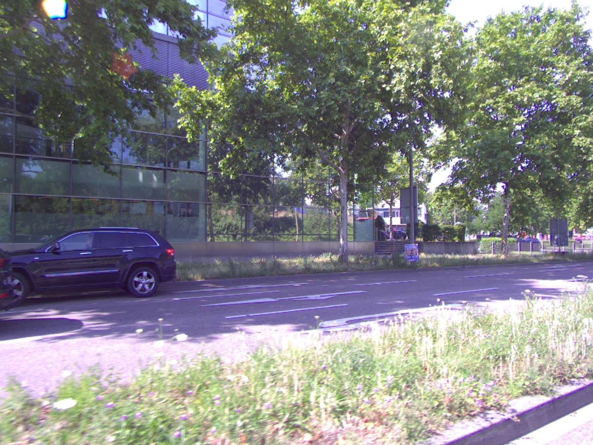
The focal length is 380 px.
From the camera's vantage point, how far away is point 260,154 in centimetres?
1553

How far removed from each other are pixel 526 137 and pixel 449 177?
5.64m

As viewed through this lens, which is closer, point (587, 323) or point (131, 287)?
point (587, 323)

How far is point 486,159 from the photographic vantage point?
2476 cm

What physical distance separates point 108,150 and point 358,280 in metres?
12.6

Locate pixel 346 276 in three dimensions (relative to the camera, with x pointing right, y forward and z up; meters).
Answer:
(1.81, 14.07, -1.89)

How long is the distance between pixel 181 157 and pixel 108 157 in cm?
1720

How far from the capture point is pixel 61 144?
23.2 m

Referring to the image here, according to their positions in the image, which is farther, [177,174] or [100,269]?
[177,174]

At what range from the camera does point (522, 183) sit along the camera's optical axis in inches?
1219

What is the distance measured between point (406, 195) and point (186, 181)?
2041 cm

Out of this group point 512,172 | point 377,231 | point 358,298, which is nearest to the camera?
point 358,298

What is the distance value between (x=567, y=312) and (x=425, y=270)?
41.2ft

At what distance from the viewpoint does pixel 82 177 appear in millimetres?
24683

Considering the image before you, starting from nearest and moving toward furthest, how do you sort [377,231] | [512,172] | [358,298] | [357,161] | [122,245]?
[358,298] < [122,245] < [357,161] < [512,172] < [377,231]

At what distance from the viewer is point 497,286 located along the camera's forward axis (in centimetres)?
1123

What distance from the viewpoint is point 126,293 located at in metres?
9.41

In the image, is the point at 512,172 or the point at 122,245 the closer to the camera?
the point at 122,245

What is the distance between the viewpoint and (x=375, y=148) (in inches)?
700

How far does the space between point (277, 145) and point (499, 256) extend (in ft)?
57.7

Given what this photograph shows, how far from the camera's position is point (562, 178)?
118 ft

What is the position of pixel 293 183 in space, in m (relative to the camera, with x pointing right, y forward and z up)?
(-0.41, 39.25, 3.80)

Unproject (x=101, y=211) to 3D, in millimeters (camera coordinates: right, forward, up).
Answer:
(-30664, 58036, 1626)
